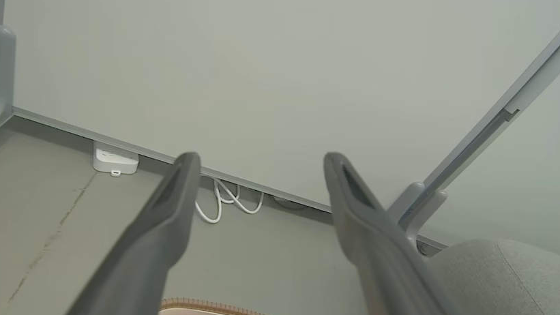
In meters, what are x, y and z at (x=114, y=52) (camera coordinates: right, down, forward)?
(-0.310, -0.197, 0.602)

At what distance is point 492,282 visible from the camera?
53.3 cm

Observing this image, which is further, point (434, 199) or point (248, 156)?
point (434, 199)

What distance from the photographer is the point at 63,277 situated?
0.539 metres

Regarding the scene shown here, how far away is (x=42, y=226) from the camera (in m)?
0.585

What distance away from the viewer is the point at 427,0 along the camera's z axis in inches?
23.01

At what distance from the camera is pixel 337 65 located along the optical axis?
65.0cm

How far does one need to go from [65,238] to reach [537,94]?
100.2 centimetres

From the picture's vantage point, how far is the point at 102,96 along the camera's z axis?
0.655 m

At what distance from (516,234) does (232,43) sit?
0.999 metres

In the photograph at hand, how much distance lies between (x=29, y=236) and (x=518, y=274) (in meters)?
0.807

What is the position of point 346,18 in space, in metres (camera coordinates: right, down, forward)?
(0.121, -0.255, 0.594)

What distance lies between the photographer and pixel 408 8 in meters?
0.591

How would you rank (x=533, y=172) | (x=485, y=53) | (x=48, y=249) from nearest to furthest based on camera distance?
(x=48, y=249)
(x=485, y=53)
(x=533, y=172)

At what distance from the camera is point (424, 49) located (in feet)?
2.103

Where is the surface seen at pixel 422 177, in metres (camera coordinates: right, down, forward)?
(0.363, 0.051, 0.853)

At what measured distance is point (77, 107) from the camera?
66.5 cm

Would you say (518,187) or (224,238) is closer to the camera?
(224,238)

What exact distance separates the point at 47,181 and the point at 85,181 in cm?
7.0

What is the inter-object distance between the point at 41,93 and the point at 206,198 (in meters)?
0.414

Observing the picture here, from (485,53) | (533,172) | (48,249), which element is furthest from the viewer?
(533,172)

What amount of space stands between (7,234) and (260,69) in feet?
1.735

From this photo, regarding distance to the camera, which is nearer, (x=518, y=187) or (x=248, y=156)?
(x=248, y=156)
